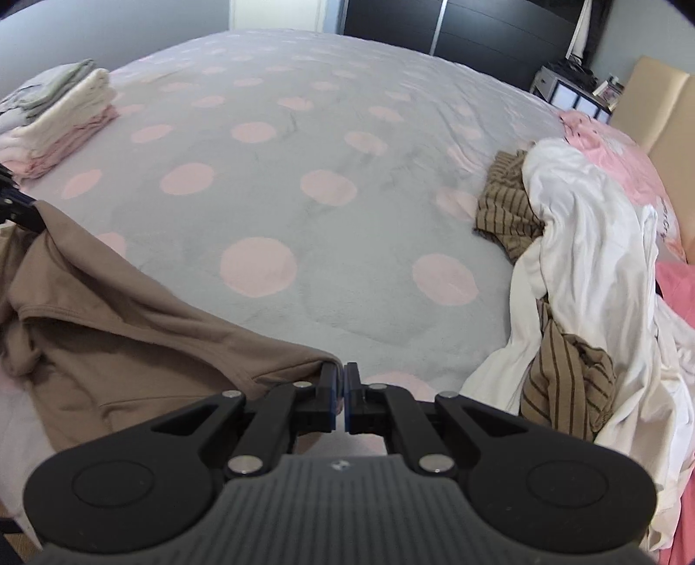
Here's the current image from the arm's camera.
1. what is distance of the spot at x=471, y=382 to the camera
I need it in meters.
0.237 m
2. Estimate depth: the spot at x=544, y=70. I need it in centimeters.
129.4 cm
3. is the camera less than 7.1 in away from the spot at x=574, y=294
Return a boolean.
false
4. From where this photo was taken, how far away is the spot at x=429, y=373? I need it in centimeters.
25.7 cm
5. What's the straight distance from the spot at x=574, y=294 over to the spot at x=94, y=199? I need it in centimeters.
56.9 cm
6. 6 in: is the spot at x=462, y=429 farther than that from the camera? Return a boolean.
false
